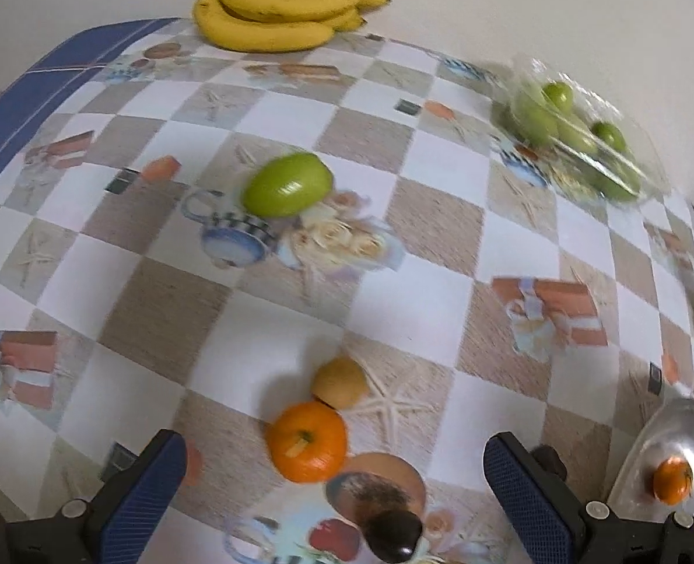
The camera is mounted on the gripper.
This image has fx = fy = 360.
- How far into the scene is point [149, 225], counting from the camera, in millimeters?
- 211 millimeters
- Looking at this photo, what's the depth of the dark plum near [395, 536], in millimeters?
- 129 millimeters
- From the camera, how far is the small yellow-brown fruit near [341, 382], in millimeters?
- 159 millimeters
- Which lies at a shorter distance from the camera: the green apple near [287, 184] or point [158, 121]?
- the green apple near [287, 184]
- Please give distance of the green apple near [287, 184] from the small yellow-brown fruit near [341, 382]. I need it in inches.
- 4.5 inches
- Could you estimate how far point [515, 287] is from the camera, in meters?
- 0.220 meters
